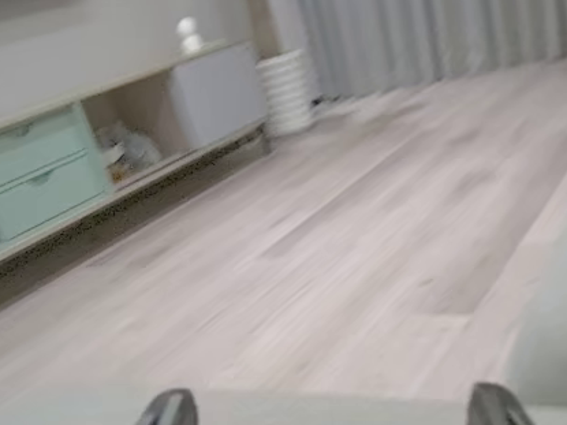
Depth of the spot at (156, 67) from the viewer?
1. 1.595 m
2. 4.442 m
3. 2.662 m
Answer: 3.
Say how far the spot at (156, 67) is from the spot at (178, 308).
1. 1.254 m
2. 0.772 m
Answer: 1.
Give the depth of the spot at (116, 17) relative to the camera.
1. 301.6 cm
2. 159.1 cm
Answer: 1.
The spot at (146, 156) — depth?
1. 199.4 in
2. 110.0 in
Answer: 2.
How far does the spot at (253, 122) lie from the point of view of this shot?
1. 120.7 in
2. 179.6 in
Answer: 1.
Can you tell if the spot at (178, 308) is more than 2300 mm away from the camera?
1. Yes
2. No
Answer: 2.
